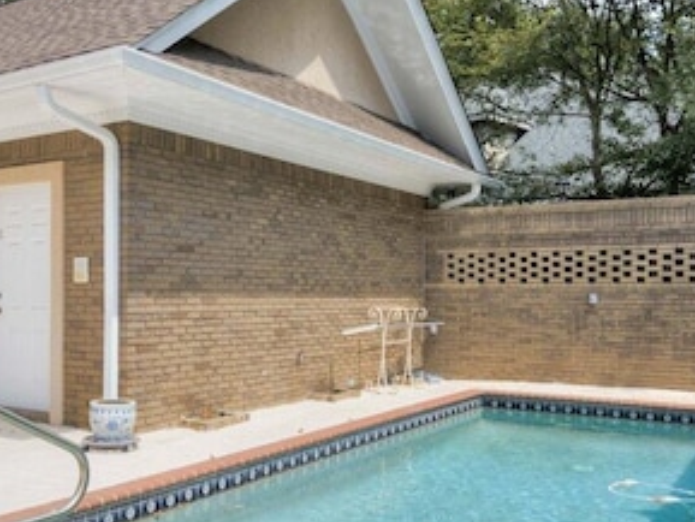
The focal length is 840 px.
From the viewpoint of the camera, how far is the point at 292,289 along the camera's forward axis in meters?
10.0

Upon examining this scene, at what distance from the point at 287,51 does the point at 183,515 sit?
639 cm

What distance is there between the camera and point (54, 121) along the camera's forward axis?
8.06m

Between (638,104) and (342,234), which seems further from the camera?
(638,104)

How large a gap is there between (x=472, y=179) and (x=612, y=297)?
8.83ft

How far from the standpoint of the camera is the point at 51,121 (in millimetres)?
8092

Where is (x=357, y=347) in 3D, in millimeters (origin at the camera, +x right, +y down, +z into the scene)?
(120, 1194, 11481)

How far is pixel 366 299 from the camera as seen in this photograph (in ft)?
38.2

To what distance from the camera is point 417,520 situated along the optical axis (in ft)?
20.3

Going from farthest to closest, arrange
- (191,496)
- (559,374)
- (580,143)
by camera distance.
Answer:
(580,143) → (559,374) → (191,496)

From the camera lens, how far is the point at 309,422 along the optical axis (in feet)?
28.2

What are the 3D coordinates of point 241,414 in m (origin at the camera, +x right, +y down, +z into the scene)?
(-1.11, 1.61, 8.66)

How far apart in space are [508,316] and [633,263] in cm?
191

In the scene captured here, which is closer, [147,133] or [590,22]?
[147,133]

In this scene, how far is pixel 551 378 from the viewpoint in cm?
1243

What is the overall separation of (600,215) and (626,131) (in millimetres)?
5554

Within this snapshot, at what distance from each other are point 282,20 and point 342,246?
294 cm

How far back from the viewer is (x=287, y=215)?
9954mm

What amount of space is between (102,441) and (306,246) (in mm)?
4091

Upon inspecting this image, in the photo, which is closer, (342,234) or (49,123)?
(49,123)

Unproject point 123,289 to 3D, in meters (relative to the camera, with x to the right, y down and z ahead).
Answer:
(-2.06, 0.27, 7.61)

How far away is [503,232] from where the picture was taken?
41.9 ft

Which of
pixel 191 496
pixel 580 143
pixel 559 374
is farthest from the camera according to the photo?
pixel 580 143
